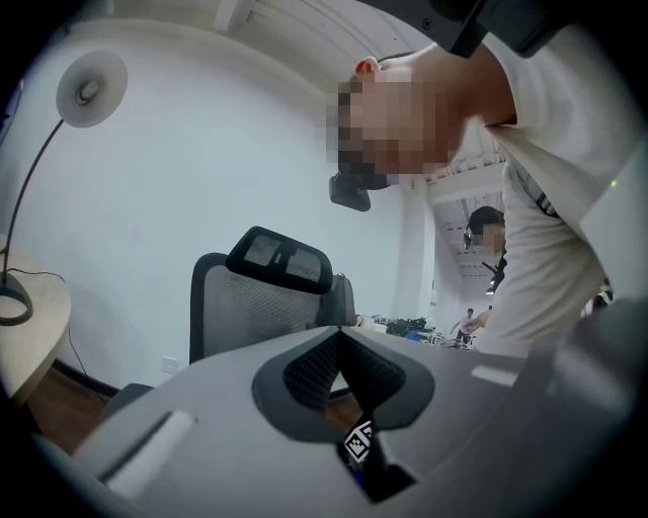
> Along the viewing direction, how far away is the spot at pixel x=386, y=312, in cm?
141.5 cm
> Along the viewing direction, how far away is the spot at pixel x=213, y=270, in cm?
41.0 cm
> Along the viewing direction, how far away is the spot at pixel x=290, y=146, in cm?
100.4 cm
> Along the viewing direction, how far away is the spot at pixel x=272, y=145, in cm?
92.9 cm
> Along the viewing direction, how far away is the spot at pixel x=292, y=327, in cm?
54.0 cm
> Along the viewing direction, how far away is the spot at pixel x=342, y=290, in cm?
92.2 cm
